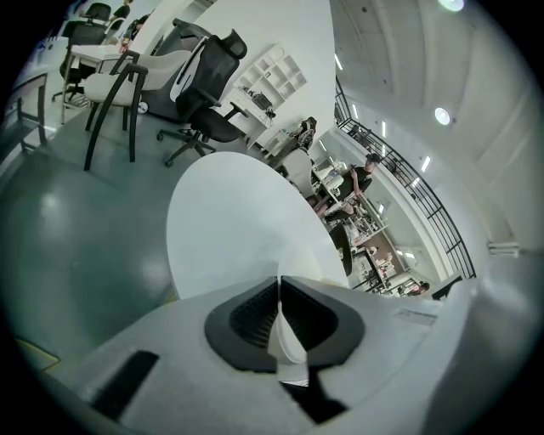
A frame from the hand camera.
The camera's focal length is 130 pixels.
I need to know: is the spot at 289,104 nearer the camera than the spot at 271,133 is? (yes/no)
yes
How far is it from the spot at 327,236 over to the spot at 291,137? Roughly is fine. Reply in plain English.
roughly 2.8 meters
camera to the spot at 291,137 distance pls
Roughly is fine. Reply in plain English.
Somewhere near 2.5 meters.
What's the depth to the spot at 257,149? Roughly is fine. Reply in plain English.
2.6 meters, roughly.
